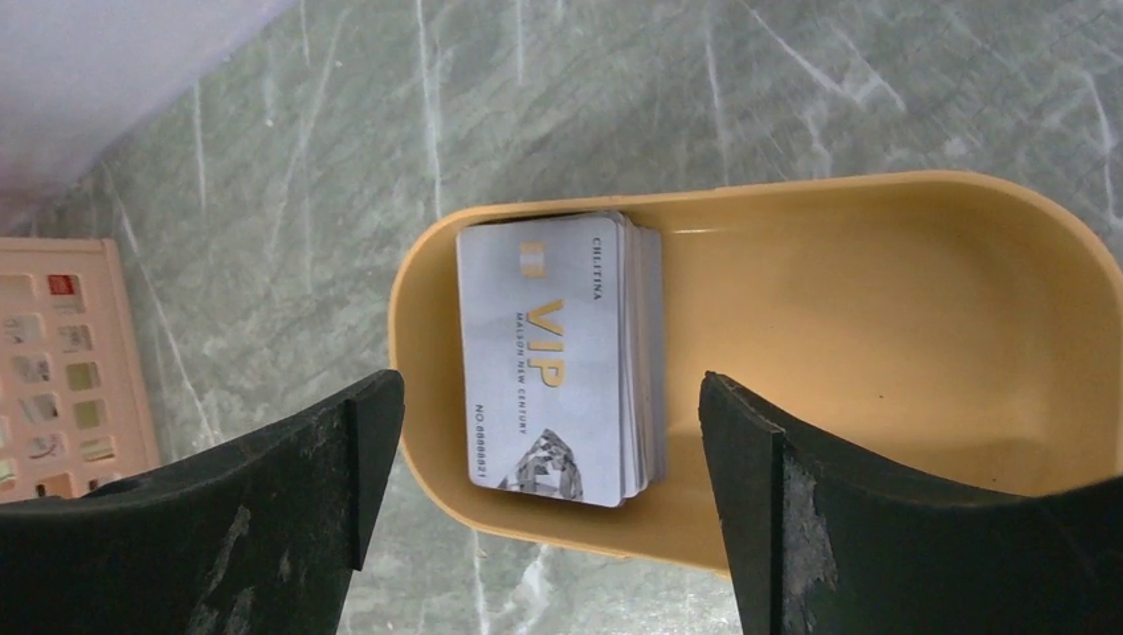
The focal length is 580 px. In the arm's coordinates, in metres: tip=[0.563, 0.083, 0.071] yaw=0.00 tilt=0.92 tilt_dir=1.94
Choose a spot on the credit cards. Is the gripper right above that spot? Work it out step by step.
Credit cards: at (559, 357)
Going straight down, the gripper lands at: (589, 374)
Error right in the image ~ -0.010 m
Error up in the image ~ 0.005 m
Image right, in the arm's axes = (cos(yaw), sin(yaw)) = (cos(0.00), sin(0.00)) = (1.000, 0.000)
Image up, in the arm's axes = (-sin(yaw), cos(yaw)) = (0.000, 1.000)
Move = error right * image right + error up * image up = -0.010 * (1.000, 0.000) + 0.005 * (0.000, 1.000) = (-0.010, 0.005) m
Target = tip + move = (0.563, 0.083) + (-0.010, 0.005) = (0.553, 0.088) m
Length of the move = sqrt((-0.010)**2 + 0.005**2) = 0.011 m
Lined up (within 0.02 m)? 0.011 < 0.02, so yes
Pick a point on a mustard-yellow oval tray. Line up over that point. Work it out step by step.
Mustard-yellow oval tray: at (927, 318)
Going straight down, the gripper lands at: (589, 374)
Error right in the image ~ 0.090 m
Error up in the image ~ 0.018 m
Image right, in the arm's axes = (cos(yaw), sin(yaw)) = (cos(0.00), sin(0.00)) = (1.000, 0.000)
Image up, in the arm's axes = (-sin(yaw), cos(yaw)) = (0.000, 1.000)
Move = error right * image right + error up * image up = 0.090 * (1.000, 0.000) + 0.018 * (0.000, 1.000) = (0.090, 0.018) m
Target = tip + move = (0.563, 0.083) + (0.090, 0.018) = (0.653, 0.101) m
Length of the move = sqrt(0.090**2 + 0.018**2) = 0.092 m
Lined up before moving (within 0.02 m)? 0.092 >= 0.02, so no
